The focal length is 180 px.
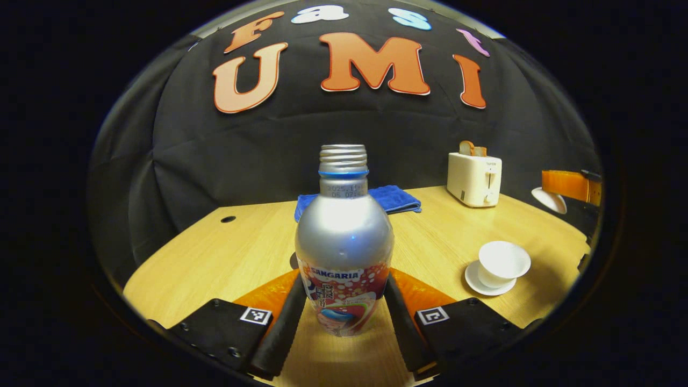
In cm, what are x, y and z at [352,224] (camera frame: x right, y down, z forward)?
(0.5, 1.7, 8.7)

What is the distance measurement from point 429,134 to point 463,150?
5.36 inches

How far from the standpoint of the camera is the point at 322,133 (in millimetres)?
487

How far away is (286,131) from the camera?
0.476 metres

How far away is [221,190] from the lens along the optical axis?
54.2cm

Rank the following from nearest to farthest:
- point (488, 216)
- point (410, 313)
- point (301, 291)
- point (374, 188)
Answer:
point (410, 313), point (301, 291), point (488, 216), point (374, 188)

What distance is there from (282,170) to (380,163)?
0.322 meters

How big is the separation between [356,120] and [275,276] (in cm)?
49.5

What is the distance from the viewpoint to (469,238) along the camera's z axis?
0.267 meters

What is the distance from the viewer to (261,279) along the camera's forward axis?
0.222 m

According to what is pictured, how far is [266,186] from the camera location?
55.6cm

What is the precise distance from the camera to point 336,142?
1.654ft

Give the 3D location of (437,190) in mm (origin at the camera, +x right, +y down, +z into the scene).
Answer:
(354, -25, 577)

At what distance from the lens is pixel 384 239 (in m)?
0.092

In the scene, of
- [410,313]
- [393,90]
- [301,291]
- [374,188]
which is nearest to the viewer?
[410,313]

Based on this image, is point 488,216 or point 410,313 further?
point 488,216

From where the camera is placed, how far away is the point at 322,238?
0.282ft

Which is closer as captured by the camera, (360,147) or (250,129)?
(360,147)

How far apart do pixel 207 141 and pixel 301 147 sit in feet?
1.220

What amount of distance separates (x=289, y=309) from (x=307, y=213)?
0.234ft

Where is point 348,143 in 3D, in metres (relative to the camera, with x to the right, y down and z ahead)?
(0.016, -0.185, 0.509)

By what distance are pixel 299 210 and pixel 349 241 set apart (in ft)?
1.299

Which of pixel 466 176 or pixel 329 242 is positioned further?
pixel 466 176
